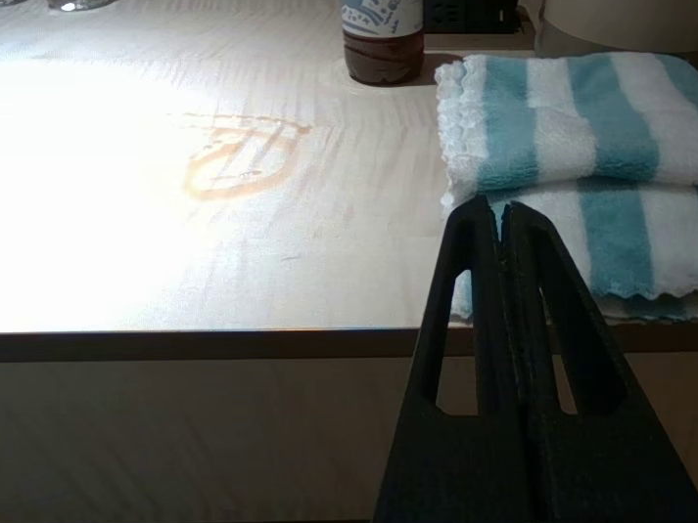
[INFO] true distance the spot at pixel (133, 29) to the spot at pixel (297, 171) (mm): 329
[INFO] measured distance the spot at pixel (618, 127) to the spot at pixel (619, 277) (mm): 86
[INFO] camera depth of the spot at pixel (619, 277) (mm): 277
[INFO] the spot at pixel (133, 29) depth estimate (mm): 640
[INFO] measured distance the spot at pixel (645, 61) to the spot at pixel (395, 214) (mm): 188
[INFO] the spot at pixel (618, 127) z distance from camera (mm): 312
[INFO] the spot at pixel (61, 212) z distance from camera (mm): 393
